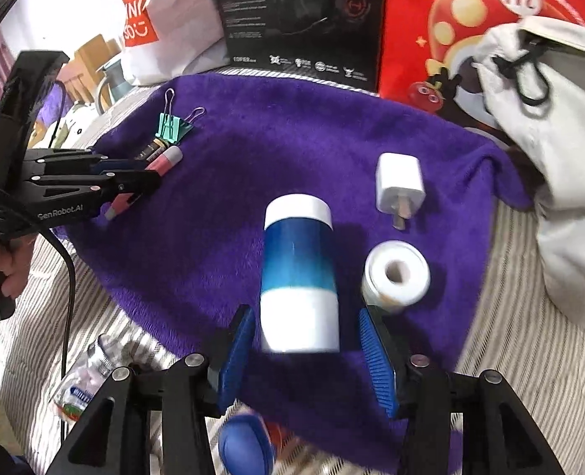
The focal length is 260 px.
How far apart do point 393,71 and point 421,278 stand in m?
0.20

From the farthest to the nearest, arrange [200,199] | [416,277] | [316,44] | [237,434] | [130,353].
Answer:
[316,44]
[200,199]
[130,353]
[416,277]
[237,434]

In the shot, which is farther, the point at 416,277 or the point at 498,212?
the point at 498,212

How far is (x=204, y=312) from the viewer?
0.14 meters

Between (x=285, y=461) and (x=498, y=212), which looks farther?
(x=498, y=212)

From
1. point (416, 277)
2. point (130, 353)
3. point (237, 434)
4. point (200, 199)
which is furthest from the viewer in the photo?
point (200, 199)

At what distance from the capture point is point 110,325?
14.7cm

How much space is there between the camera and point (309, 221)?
121mm

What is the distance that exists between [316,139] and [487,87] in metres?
0.14

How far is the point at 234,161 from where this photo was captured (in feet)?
0.64

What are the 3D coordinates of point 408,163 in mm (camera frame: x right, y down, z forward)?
(70, -46, 141)

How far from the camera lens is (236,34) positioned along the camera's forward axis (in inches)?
9.86

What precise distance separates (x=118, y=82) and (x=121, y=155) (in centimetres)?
34.7

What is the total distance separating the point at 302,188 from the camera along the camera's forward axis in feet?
0.57

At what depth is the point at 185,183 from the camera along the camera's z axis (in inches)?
7.57

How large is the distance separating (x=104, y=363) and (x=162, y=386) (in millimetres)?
88

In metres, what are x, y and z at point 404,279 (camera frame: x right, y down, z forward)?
(0.051, 0.019, 0.109)

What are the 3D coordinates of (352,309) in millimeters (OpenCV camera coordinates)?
(32, 38, 131)

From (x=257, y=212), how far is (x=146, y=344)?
117 mm

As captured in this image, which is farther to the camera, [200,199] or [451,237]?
[200,199]

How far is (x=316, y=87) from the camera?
185 mm

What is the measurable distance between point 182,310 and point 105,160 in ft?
0.48

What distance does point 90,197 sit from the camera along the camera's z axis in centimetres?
12.1
